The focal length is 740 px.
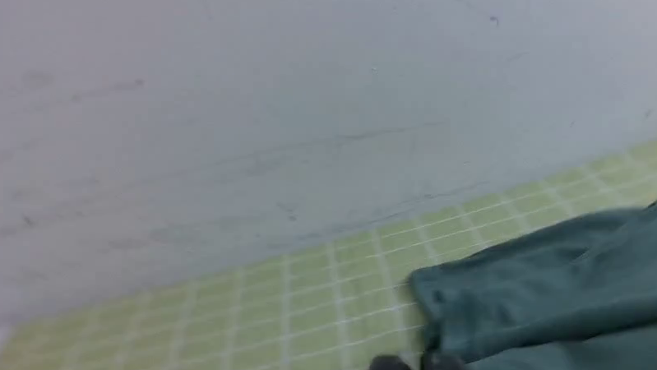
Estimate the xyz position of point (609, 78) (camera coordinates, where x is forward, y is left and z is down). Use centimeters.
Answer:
(79.9, -30.8, -11.8)

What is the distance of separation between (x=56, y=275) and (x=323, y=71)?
348 millimetres

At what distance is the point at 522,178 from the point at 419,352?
0.34m

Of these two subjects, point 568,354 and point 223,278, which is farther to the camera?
point 223,278

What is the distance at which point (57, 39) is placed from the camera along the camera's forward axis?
28.15 inches

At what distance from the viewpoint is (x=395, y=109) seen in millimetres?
782

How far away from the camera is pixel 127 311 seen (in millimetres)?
795

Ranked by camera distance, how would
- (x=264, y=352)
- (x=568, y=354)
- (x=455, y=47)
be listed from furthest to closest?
(x=455, y=47)
(x=264, y=352)
(x=568, y=354)

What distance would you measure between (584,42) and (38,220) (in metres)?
0.59

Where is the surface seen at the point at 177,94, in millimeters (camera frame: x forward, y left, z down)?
(748, 146, -87)

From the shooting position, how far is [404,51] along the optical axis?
76.1cm

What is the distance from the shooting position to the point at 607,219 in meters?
0.65

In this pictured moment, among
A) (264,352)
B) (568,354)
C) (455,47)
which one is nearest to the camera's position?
(568,354)

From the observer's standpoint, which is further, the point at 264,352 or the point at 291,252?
the point at 291,252

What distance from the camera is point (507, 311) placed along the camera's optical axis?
0.54 metres

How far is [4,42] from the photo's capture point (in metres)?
0.71

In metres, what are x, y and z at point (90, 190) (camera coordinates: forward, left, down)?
(0.771, 0.236, 0.006)

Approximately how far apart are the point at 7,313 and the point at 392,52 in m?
0.48

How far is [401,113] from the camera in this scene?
0.78m

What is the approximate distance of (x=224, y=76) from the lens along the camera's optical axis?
2.451ft

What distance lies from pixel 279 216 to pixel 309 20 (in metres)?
0.21

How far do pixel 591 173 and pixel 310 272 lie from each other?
1.074 ft
